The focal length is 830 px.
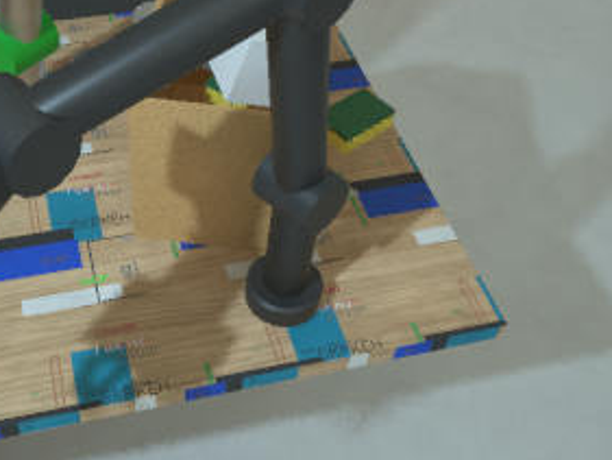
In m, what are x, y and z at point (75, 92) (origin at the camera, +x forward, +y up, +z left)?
(0.567, 0.097, 0.162)

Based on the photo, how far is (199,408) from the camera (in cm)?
184.1

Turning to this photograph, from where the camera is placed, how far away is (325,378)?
1.934 m

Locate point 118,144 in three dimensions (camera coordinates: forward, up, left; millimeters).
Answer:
(1098, 115, 253)

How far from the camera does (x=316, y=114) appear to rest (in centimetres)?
70.5

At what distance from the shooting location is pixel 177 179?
92.1 centimetres

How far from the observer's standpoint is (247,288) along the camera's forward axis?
940 millimetres

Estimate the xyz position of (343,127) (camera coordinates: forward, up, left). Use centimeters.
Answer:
(112.4, 13.8, -4.8)

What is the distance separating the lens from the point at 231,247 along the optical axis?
100.7cm

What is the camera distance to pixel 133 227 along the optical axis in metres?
0.989

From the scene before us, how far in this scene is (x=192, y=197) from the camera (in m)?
0.942

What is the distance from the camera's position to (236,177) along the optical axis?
0.914 meters
